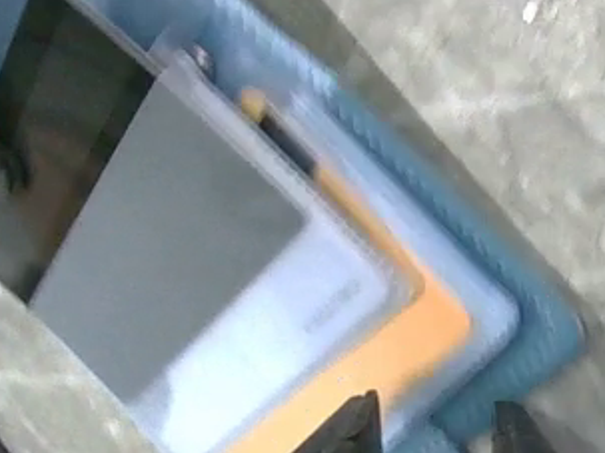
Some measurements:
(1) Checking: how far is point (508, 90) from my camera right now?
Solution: About 13.3 centimetres.
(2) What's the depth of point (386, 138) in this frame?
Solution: About 14.8 centimetres.
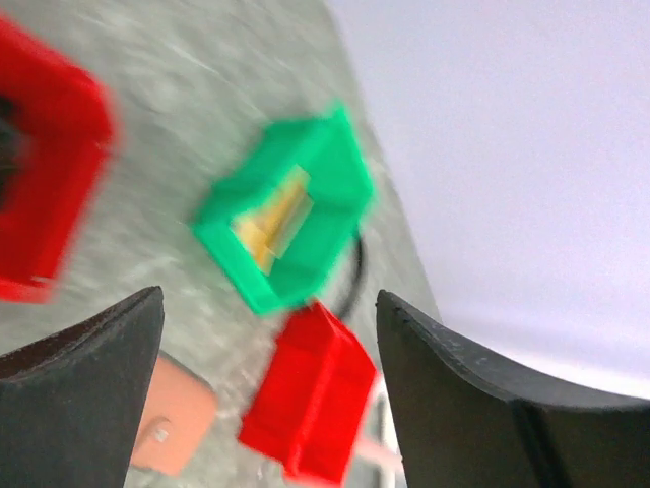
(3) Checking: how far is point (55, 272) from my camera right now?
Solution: About 23.8 centimetres.
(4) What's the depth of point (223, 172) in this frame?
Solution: About 40.8 centimetres.
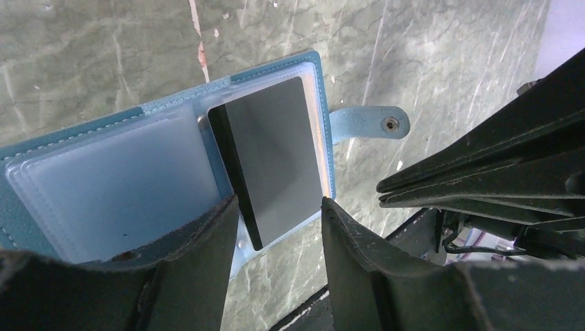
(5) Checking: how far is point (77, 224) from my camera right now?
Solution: About 11.3 centimetres.
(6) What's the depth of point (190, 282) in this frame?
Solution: About 7.8 centimetres.
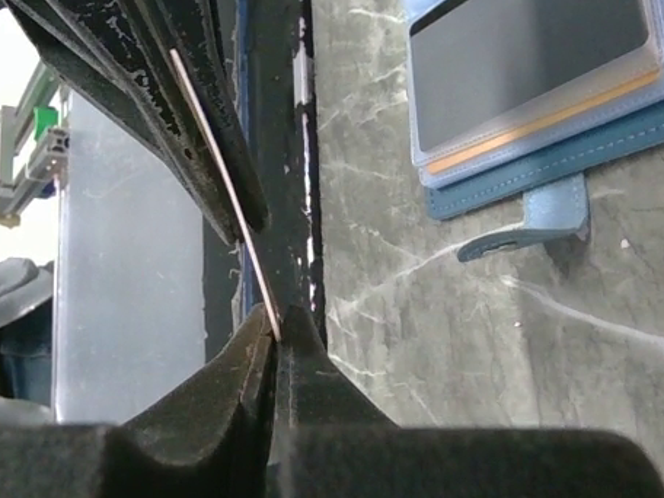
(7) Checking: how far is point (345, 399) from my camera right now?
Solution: About 8.9 centimetres.
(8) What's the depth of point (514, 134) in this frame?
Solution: About 20.1 centimetres.
